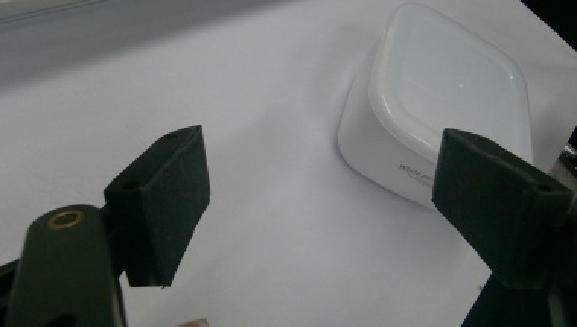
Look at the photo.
Given pixel [422, 131] and pixel [32, 301], return the one farther from the camera.
pixel [422, 131]

Could you estimate how far the white lidded container at [440, 88] is from the camera? Measure in centimeters. Just the number.
19.5

Please report the distance between the lens and pixel [110, 104]. Measure in centimeters. Just the number.
19.5

